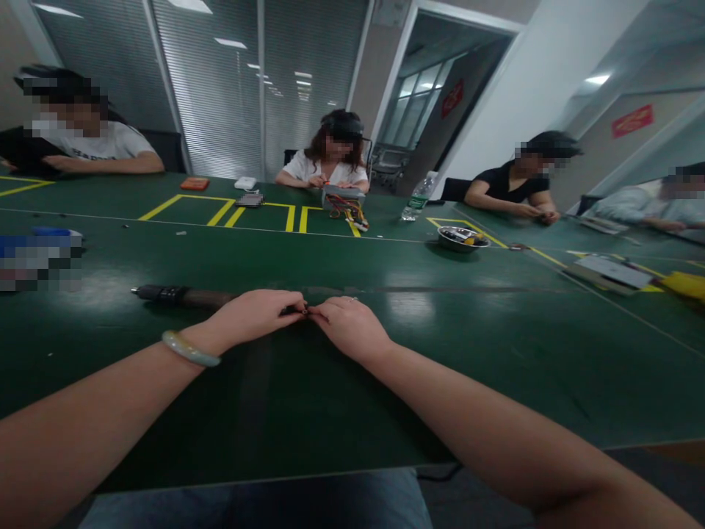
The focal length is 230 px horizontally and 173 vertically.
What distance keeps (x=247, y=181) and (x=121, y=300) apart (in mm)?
814

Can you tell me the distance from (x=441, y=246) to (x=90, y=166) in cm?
130.0

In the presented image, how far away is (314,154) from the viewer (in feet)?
3.630

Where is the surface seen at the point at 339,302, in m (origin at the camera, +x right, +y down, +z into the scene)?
(-0.020, 0.072, 0.326)

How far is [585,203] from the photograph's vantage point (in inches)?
78.24

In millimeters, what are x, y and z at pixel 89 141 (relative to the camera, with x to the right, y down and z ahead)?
(-1169, -728, 868)

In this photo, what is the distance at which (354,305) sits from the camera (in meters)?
0.315

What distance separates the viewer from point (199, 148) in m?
2.329

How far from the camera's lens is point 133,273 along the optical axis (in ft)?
1.246

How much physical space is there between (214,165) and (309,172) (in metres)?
2.145

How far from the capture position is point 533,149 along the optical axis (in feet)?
3.995

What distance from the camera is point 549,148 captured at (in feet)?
3.764

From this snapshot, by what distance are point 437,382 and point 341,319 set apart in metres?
0.135

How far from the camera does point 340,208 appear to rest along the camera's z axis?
800mm

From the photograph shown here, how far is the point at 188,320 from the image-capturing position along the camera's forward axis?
13.06 inches

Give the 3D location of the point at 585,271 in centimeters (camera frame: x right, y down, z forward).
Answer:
(65.5, 2.7, 72.9)
